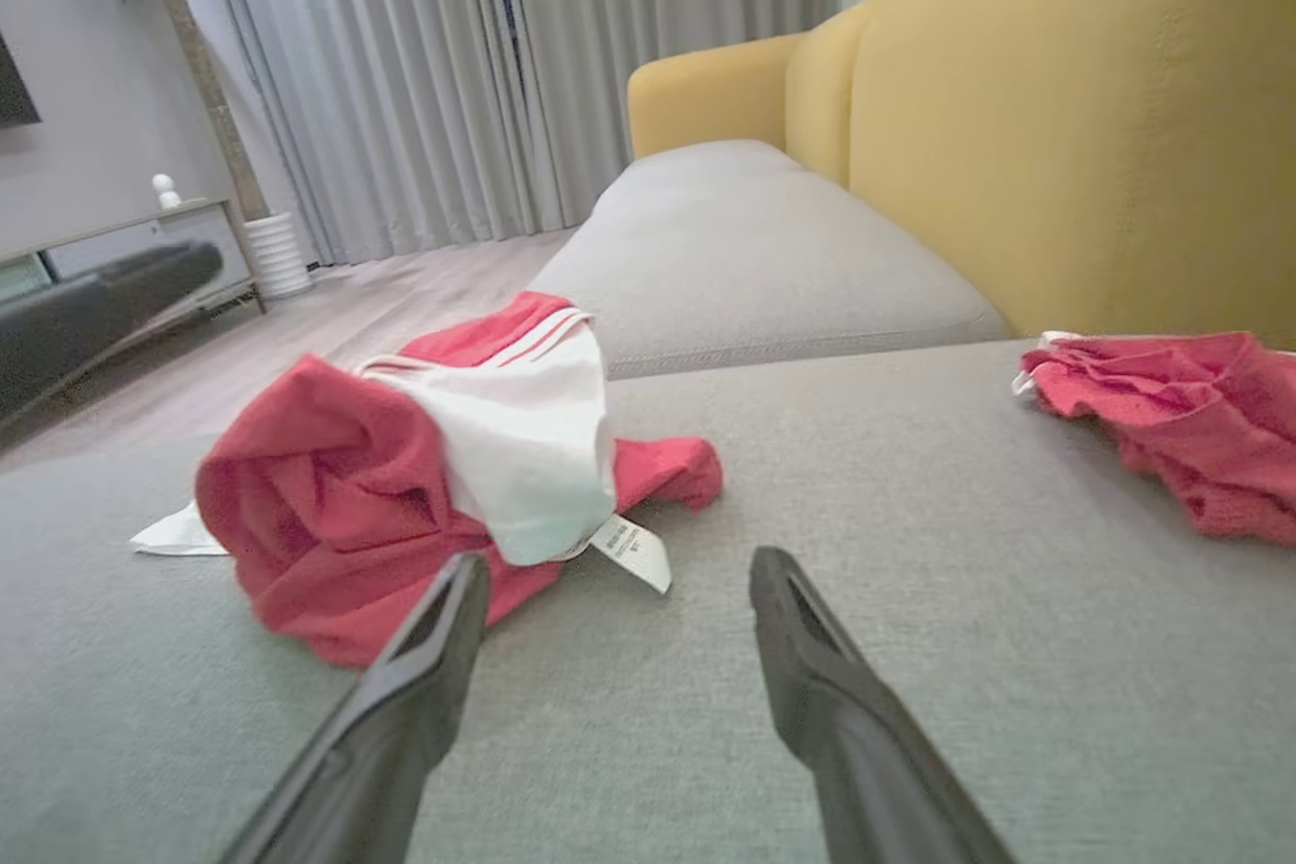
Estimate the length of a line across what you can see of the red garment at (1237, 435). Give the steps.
True size ≈ 6.8 cm
Edge pixels: (1220, 535), (1254, 339)
Size in pixels = √((1254 - 1220)² + (535 - 339)²) = 199 px
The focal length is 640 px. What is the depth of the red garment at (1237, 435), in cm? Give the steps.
Distance from the camera = focal length × true size / size in pixels = 640 × 6.8 / 199 = 21.9 cm
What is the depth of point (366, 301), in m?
2.763
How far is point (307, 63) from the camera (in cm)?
331.1
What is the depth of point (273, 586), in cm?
23.7
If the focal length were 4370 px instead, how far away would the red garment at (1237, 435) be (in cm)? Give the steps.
Distance from the camera = focal length × true size / size in pixels = 4370 × 6.8 / 199 = 149.3 cm
